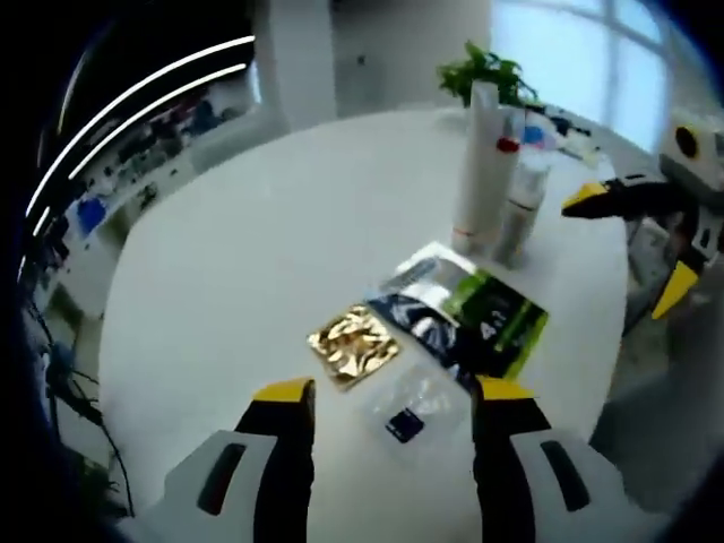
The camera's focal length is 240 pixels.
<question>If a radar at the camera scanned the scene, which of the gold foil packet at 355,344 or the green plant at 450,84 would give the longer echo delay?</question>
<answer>the green plant</answer>
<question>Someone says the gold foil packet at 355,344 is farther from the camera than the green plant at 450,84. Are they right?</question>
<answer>no</answer>
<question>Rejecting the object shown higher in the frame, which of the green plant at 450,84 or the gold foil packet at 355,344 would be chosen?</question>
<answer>the gold foil packet</answer>
